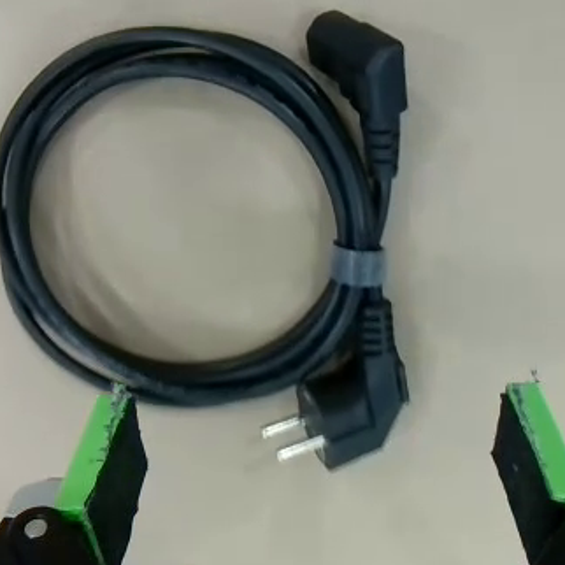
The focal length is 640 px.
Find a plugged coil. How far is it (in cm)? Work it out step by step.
Location: (357, 267)
Edge pixels: (196, 29), (198, 405)
Size in pixels = sqrt((198 - 196)^2 + (405 - 29)^2) = 376 px
Real size ≈ 14.2 cm
Depth = focal length * real size / size in pixels = 640 * 14.2 / 376 = 24.2 cm
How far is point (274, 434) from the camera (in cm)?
26.2
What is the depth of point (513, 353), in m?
0.251
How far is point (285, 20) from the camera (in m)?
0.223
